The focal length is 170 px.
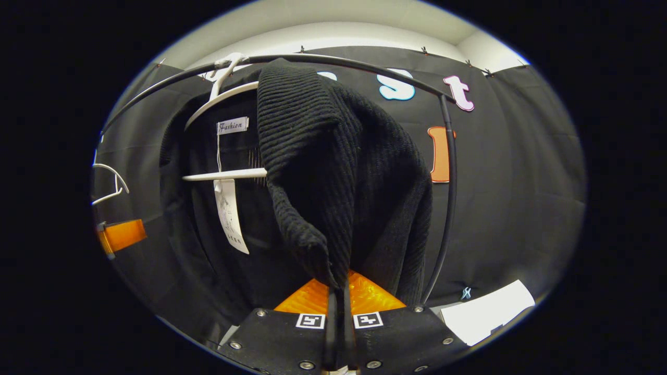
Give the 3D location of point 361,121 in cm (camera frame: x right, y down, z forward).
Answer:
(1.7, -5.0, 9.5)

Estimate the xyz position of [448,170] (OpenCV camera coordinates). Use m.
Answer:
(0.596, -0.127, 0.720)

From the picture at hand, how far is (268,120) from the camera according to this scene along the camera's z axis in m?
0.081

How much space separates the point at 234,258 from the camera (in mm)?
192

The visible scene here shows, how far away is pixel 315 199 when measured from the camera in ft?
0.313

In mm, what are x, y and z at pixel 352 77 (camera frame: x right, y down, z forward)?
(103, -770, 760)

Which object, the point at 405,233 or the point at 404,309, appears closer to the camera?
the point at 404,309

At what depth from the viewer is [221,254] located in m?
0.183

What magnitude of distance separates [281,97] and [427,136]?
861 mm

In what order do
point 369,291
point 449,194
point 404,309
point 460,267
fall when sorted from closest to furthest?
point 404,309
point 369,291
point 449,194
point 460,267

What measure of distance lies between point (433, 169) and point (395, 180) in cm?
79.4

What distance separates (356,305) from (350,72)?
1130 millimetres

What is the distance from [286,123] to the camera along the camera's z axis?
8.1 centimetres

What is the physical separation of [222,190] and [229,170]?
2.9 centimetres

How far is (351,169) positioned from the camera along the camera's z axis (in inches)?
3.65

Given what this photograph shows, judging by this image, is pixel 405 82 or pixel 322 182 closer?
pixel 322 182

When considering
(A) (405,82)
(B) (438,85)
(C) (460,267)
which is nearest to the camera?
(A) (405,82)

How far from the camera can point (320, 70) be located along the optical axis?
0.783 meters

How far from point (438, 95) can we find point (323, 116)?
36.8 centimetres

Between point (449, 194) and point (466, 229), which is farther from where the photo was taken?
point (466, 229)

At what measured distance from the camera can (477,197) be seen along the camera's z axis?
0.690 meters

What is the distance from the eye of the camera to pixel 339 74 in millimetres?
770
